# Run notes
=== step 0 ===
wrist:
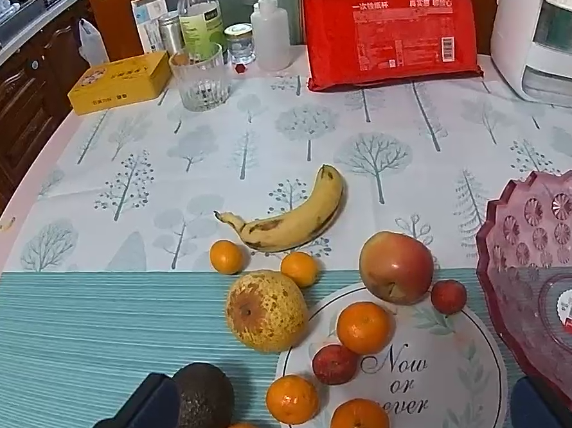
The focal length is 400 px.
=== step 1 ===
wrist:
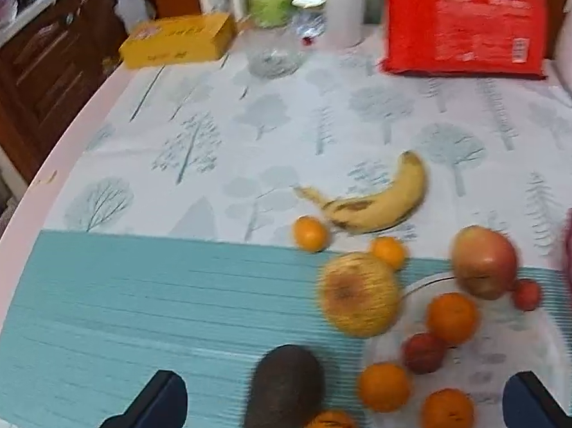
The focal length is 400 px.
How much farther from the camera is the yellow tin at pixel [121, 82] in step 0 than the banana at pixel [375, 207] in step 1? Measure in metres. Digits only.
0.170
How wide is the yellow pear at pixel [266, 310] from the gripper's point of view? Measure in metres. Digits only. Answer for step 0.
0.070
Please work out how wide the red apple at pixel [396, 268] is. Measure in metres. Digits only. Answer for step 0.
0.066
